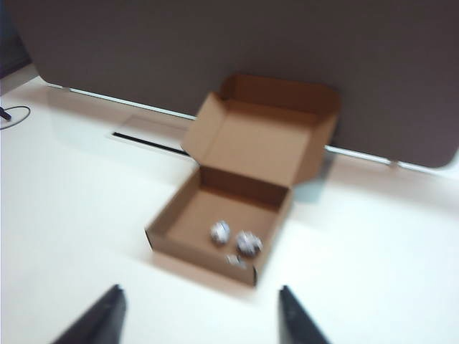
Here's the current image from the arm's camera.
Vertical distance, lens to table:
19.5 inches
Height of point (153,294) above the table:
0.0 inches
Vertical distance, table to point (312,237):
0.0 inches
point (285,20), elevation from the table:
11.5 inches
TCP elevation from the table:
15.9 inches
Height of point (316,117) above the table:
4.6 inches
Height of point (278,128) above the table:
3.9 inches
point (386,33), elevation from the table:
11.2 inches
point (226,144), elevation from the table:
3.0 inches
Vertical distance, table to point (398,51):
10.1 inches
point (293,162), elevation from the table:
3.0 inches
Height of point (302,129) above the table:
4.0 inches
